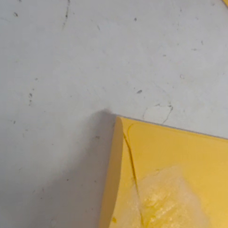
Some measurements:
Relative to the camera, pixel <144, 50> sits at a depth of 15.4 centimetres.
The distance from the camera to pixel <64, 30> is 14.7 centimetres.
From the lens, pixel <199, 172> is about 15.3 centimetres away.
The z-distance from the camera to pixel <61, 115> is 14.4 centimetres.
